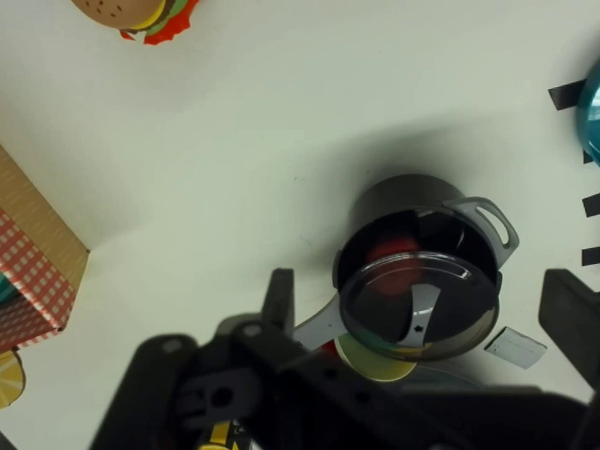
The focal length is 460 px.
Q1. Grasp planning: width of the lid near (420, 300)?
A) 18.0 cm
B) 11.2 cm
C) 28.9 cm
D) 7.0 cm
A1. B

